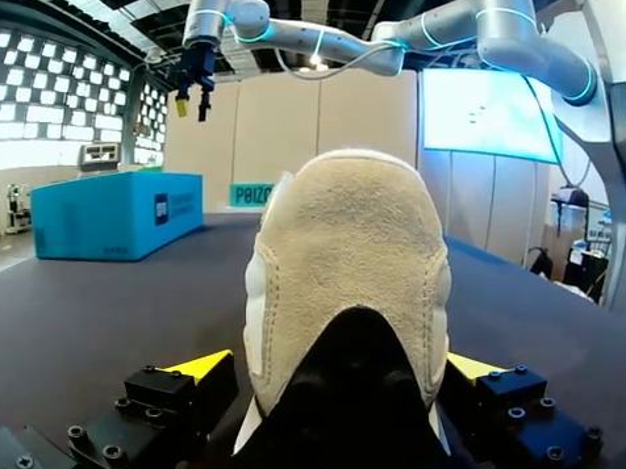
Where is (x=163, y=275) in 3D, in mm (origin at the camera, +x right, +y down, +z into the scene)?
(-197, 50, 325)

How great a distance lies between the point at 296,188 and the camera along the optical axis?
2.85 inches

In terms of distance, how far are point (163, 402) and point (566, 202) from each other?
314.5 cm

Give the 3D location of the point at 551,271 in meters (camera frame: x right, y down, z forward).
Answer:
(2.234, 0.314, 1.887)

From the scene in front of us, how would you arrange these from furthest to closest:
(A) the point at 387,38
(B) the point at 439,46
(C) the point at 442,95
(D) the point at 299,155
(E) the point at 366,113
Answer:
(D) the point at 299,155 > (E) the point at 366,113 > (C) the point at 442,95 > (A) the point at 387,38 > (B) the point at 439,46

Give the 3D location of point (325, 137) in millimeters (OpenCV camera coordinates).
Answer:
(93, -804, 2198)

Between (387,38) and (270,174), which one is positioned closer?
(387,38)

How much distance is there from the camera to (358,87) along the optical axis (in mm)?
2055

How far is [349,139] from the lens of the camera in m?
2.158

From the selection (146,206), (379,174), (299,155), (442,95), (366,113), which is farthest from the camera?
(299,155)

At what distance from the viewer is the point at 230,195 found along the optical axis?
179.7cm

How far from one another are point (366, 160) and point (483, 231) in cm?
265.1

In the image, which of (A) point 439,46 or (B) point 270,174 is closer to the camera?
(A) point 439,46

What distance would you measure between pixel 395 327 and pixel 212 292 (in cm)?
25.6

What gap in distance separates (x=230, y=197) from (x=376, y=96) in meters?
1.396

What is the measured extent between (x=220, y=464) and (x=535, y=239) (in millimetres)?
3114

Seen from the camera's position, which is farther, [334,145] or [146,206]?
[334,145]

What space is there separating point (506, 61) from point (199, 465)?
60.7 cm

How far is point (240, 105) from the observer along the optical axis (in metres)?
2.303

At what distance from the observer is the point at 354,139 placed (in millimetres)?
2149

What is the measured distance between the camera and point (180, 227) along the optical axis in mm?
567

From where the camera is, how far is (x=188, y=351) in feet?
0.570

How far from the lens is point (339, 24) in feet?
15.895
